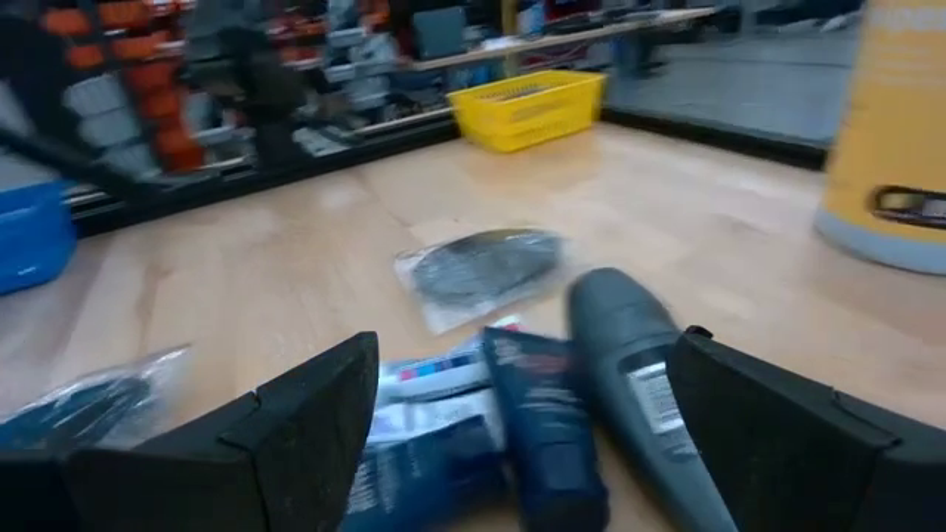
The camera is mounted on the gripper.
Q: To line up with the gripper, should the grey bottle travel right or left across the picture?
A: left
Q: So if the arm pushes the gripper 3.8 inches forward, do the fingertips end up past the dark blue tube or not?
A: Yep.
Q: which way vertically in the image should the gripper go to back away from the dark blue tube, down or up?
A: up
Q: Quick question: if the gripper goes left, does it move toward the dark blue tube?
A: Nope.
